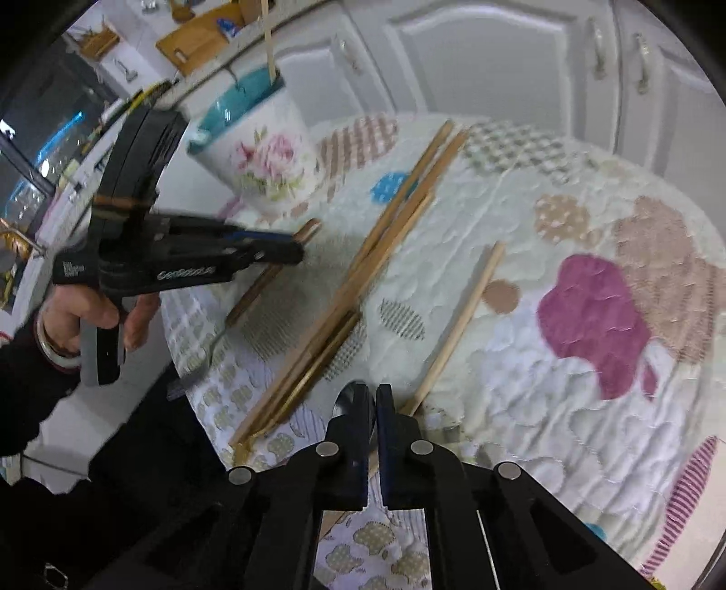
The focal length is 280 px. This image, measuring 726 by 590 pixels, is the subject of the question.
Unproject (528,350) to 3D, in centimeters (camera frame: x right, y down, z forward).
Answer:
(8.3, 1.4, 12.6)

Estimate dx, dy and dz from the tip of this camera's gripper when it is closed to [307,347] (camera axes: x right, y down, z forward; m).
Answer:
(-0.037, -0.021, 0.043)

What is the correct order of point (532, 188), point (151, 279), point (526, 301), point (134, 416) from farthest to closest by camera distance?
point (134, 416)
point (532, 188)
point (526, 301)
point (151, 279)

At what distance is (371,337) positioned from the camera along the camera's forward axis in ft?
0.540

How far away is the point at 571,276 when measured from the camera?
129mm

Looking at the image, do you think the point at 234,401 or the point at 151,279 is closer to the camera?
the point at 151,279

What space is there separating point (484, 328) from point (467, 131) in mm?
205

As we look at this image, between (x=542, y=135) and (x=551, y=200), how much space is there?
0.312 feet

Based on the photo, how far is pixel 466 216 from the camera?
17.5cm

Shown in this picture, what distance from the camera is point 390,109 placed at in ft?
1.534

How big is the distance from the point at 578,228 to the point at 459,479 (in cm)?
17.0

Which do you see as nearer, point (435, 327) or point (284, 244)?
point (435, 327)

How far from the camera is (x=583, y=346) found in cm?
11.3

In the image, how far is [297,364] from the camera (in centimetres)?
17.0

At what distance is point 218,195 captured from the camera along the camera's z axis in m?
0.667

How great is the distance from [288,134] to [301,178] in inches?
1.92

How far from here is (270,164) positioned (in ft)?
0.687

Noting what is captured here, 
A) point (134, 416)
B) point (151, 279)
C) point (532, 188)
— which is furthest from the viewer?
point (134, 416)

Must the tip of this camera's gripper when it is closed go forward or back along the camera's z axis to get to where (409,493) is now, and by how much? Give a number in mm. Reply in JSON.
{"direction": "back", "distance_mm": 64}

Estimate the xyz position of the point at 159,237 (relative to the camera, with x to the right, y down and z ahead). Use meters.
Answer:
(-0.122, -0.050, 0.127)

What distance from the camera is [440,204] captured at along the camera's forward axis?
18.8 cm

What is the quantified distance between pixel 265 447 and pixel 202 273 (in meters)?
0.113

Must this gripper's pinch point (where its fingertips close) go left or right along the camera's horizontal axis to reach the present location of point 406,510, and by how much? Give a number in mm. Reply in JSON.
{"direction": "right", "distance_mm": 19}

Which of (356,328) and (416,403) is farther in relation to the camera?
(356,328)

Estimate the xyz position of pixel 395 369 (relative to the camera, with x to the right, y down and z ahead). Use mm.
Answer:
(16, 25, 150)

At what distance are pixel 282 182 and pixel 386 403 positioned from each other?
22.4cm

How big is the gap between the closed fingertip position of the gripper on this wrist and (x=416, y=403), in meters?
0.026
